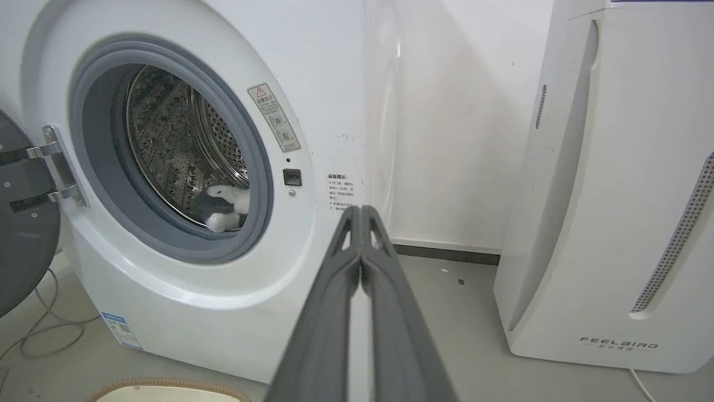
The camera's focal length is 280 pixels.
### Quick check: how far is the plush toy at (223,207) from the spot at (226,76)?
31.3cm or so.

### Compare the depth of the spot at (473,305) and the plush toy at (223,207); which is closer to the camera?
Should be the plush toy at (223,207).

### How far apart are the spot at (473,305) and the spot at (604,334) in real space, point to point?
Close to 29.5cm.

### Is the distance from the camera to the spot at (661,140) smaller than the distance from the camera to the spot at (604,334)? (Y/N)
Y

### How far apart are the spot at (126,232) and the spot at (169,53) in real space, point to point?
My estimate is 33.6cm.

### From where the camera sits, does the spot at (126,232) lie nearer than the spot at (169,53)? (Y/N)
N

